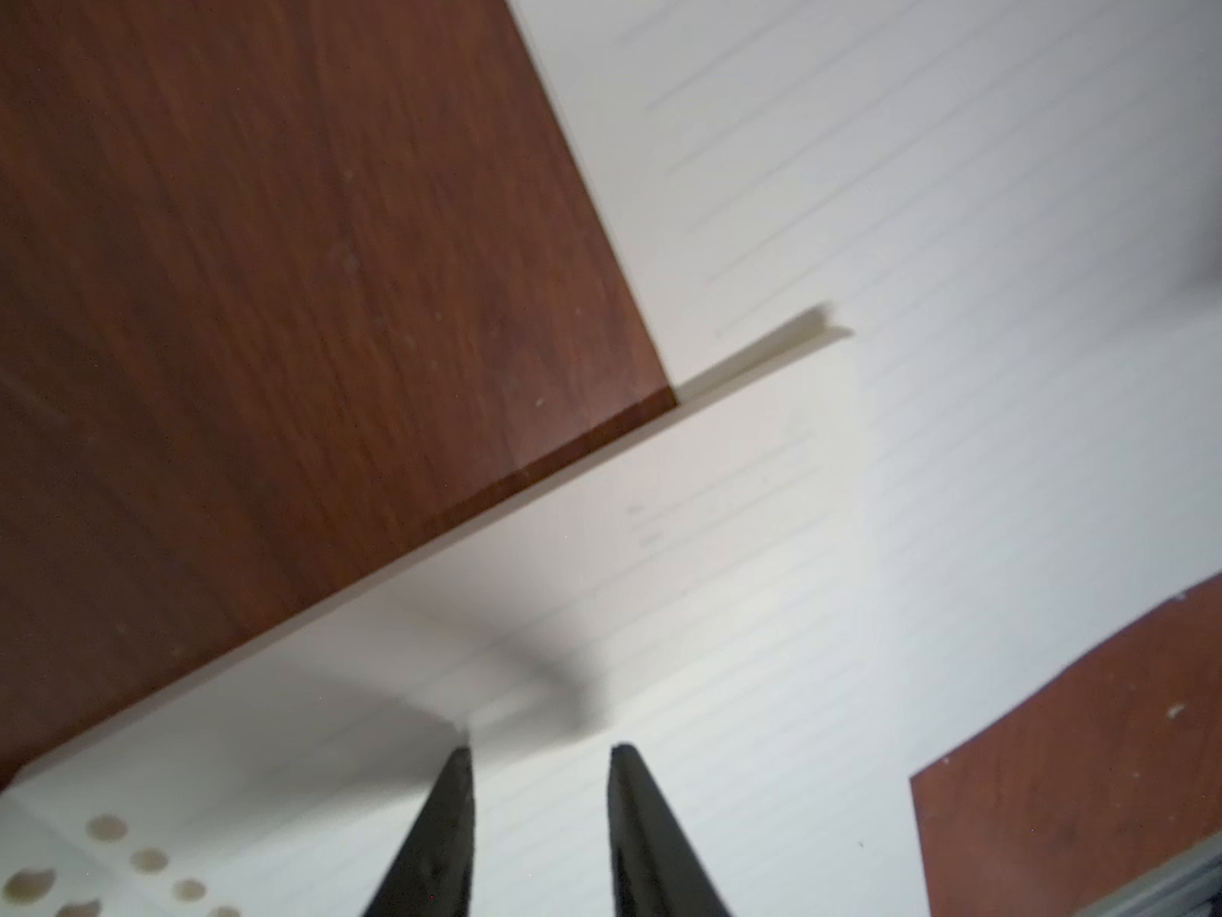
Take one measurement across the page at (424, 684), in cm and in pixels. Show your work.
Physical size ≈ 15.1 cm
Edges: (95, 730), (869, 624)
Apparent size = √((869 - 95)² + (730 - 624)²) = 781 px
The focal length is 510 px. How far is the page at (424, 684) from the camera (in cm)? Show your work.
Distance = focal length · physical size / apparent size = 510 · 15.1 / 781 = 9.9 cm
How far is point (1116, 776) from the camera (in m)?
0.18
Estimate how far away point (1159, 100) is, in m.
0.09
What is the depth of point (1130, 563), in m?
0.13
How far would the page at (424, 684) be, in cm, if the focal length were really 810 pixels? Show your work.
Distance = focal length · physical size / apparent size = 810 · 15.1 / 781 = 15.7 cm
